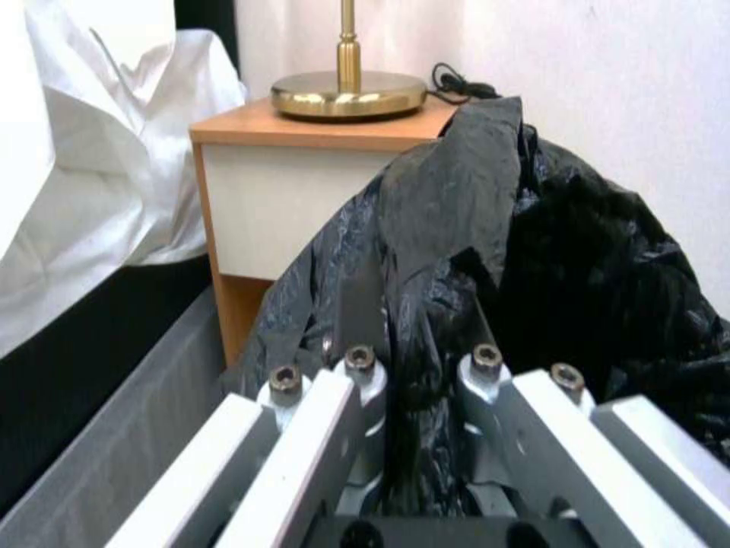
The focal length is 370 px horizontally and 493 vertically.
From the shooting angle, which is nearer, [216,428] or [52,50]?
[216,428]

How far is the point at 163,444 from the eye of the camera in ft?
1.784

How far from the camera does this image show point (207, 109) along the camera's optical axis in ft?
2.126

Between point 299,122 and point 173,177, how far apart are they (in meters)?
0.195

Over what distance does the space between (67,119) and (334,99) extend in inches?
10.45

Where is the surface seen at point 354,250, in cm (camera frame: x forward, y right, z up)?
(13.2, -0.3, 0.6)

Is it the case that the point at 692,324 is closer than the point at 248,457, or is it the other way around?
the point at 248,457

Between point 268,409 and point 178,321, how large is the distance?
1.904ft

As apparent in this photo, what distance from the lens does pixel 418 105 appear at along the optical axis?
50.2 centimetres

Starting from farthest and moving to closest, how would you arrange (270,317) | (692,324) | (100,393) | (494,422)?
(100,393), (692,324), (270,317), (494,422)

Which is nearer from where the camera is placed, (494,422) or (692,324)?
(494,422)

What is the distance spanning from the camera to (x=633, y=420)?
73 mm

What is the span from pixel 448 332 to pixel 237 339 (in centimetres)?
55.8

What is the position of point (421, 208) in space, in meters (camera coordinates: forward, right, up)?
(0.126, 0.019, 0.017)

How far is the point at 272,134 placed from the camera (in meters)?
0.435

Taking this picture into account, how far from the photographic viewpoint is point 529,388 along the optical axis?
0.266 ft

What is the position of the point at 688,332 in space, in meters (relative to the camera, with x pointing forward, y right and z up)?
(0.174, 0.154, -0.021)

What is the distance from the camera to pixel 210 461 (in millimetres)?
70

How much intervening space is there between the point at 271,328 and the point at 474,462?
75mm

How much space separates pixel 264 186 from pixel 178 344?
0.849 feet

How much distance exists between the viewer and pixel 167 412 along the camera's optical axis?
0.550 m

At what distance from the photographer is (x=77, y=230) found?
35.1cm

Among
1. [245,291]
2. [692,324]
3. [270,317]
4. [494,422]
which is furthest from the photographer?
[245,291]
